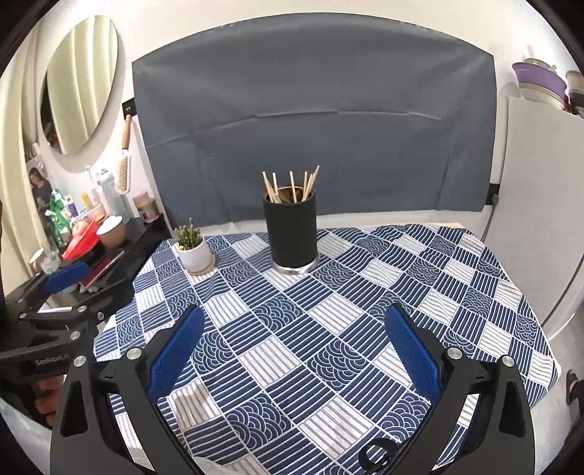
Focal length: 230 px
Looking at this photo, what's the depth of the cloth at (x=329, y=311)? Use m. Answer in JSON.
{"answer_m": 0.39}
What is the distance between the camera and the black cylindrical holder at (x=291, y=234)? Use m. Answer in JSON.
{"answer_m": 0.44}
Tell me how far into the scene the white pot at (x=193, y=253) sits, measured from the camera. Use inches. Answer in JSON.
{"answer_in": 19}
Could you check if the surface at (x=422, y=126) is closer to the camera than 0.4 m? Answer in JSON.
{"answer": false}
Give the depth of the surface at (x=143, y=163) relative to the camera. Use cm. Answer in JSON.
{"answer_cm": 58}
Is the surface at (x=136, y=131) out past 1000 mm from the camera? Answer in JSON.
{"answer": false}
